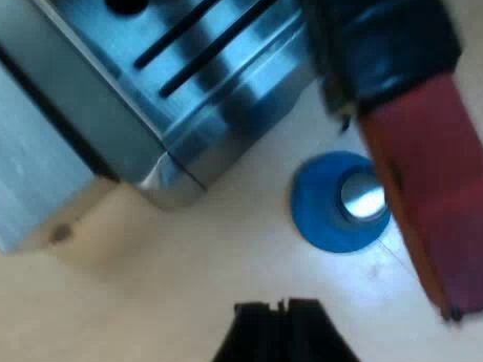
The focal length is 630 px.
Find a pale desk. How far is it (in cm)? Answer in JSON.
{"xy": [80, 358], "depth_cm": 32.1}
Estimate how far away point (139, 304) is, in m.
0.322
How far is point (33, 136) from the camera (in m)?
0.272
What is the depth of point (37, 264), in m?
0.322
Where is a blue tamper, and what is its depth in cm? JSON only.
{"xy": [340, 203], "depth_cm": 25.6}
